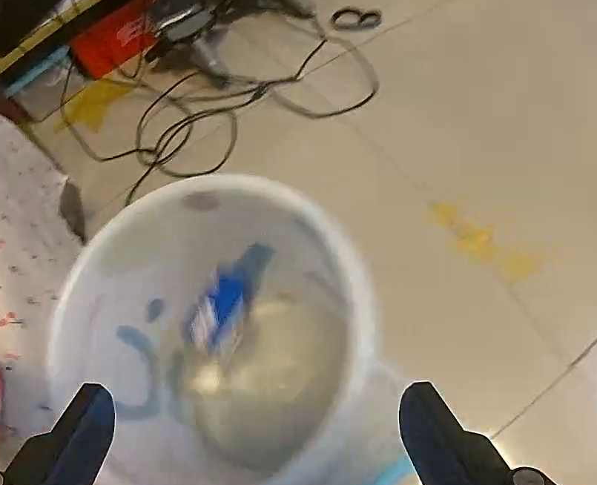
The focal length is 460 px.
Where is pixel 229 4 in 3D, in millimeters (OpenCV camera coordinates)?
(-123, -460, 790)

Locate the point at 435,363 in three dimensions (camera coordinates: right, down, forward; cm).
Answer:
(15.6, 13.3, 48.6)

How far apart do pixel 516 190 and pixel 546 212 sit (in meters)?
0.05

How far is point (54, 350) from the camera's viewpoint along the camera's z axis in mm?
237

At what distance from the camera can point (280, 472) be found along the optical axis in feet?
0.59

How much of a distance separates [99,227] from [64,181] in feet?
0.40

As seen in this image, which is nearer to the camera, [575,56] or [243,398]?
[243,398]

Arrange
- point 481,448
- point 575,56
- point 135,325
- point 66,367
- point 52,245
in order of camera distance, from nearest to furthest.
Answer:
point 481,448 < point 66,367 < point 135,325 < point 52,245 < point 575,56

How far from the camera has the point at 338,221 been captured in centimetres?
59.4

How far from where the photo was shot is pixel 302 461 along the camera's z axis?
18.1cm

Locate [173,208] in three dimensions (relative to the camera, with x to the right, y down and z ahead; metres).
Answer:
(-0.076, -0.021, 0.272)

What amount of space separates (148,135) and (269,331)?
516 mm

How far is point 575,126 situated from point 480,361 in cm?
39.7

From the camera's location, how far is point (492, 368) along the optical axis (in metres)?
0.47

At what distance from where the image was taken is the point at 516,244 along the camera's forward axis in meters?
0.53

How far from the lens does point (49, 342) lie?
23.8 cm

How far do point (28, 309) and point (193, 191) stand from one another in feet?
0.46

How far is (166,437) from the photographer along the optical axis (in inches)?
11.54

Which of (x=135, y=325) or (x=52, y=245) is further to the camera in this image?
(x=52, y=245)

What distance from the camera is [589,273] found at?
1.607 feet

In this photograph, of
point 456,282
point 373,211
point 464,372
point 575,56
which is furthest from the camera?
point 575,56

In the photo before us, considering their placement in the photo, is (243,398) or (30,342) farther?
(243,398)

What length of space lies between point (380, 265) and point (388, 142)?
0.631ft
